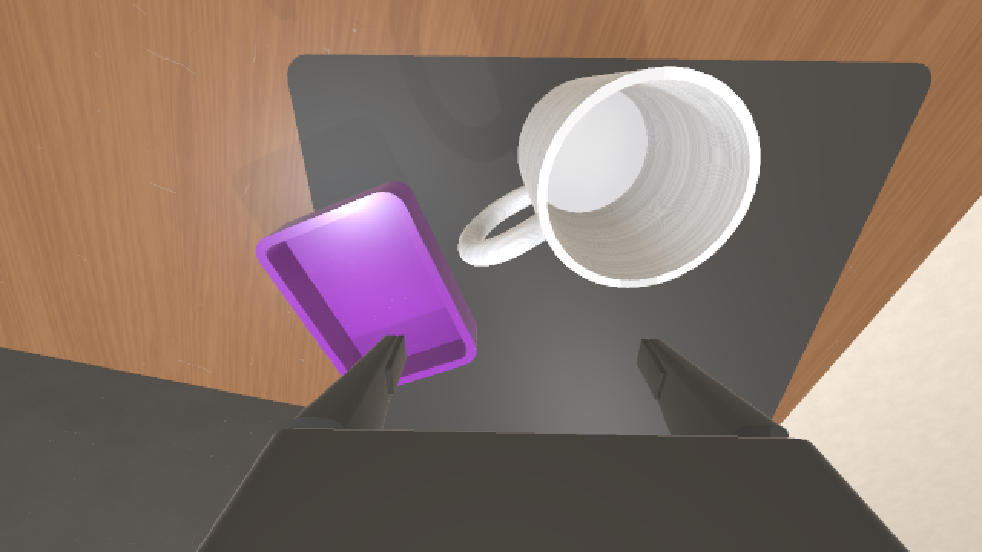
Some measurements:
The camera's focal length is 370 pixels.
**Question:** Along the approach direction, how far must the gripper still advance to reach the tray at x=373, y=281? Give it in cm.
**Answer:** 8.1

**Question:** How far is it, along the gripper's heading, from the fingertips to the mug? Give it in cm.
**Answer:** 8.3

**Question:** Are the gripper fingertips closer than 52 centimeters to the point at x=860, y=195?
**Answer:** Yes.

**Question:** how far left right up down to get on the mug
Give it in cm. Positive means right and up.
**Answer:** +5.8, +4.6

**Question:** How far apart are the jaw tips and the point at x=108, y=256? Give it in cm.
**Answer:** 24.6

